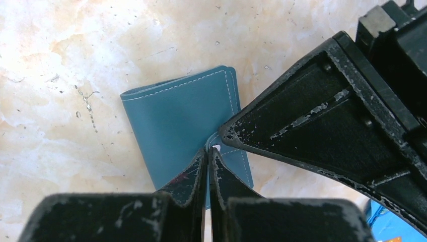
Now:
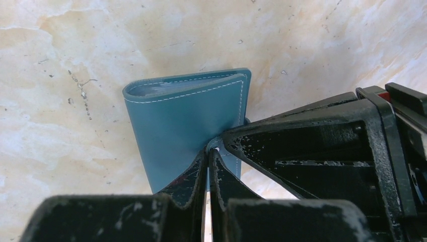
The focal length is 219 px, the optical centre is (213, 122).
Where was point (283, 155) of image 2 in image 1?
[276, 125]
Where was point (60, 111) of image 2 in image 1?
[70, 125]
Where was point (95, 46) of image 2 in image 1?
[95, 61]
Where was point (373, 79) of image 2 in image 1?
hidden
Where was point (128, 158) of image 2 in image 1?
[136, 173]
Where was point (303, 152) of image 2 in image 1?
[292, 114]
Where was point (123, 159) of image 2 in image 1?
[131, 175]
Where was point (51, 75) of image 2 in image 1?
[61, 91]
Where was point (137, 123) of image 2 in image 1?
[137, 127]
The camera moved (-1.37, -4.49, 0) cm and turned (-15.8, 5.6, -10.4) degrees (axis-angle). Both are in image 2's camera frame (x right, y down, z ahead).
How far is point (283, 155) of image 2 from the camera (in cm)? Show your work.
In image 1: (276, 125)
Lens distortion: small
Without the rotation = (276, 125) rotated by (15.8, -5.6, 10.4) degrees = (259, 74)
Shift in y = 74 − 155 = -81 px
Pixels from centre = 74 − 122 = -48 px
Depth = (focal length × move down − pixels from centre × move ahead) / shift = (219 × (-4.49) − (-48) × 0) / (-81) = (-983.31 − 0) / (-81) = -983.31 / (-81) = 12.1 cm
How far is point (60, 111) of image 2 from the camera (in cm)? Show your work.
In image 1: (70, 125)
Lens distortion: small
Without the rotation = (70, 125) rotated by (15.8, -5.6, 10.4) degrees = (36, 29)
Shift in y = 29 − 111 = -82 px
Pixels from centre = 29 − 122 = -93 px
Depth = (focal length × move down − pixels from centre × move ahead) / shift = (219 × (-4.49) − (-93) × 0) / (-82) = (-983.31 − 0) / (-82) = -983.31 / (-82) = 12.0 cm
